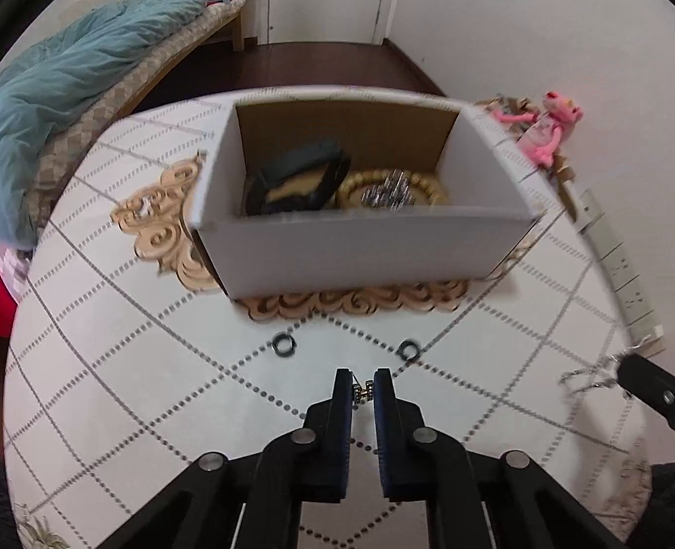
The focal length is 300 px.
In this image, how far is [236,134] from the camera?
0.19 m

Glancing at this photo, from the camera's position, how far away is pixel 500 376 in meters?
0.17

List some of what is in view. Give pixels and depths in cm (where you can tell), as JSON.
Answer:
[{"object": "table", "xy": [113, 358], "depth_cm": 15.2}, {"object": "white cardboard box", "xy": [358, 255], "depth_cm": 15.8}, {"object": "small gold charm", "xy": [361, 393]}, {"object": "gold bead bracelet", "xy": [353, 184]}, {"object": "black band", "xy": [304, 172]}, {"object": "silver chain", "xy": [390, 194]}]

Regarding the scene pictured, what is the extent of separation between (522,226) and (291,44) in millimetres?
2393

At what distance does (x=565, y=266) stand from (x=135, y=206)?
1.290ft

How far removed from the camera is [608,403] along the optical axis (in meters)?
0.15

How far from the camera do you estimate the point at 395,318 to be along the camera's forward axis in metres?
0.18

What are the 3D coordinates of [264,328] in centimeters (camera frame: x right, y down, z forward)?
(-4.4, 3.1, 17.3)

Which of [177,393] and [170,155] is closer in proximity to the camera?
[177,393]

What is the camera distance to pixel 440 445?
7.0 cm

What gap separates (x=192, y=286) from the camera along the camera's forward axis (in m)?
0.18

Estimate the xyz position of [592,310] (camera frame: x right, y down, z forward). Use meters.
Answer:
(0.228, 0.028, 0.198)

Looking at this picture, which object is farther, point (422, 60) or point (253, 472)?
point (422, 60)

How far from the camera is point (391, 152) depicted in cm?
23.8

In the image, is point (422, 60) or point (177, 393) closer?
point (177, 393)

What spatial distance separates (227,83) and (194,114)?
1.38 meters

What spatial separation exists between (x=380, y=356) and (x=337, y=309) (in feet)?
0.13

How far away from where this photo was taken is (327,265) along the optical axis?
0.533ft
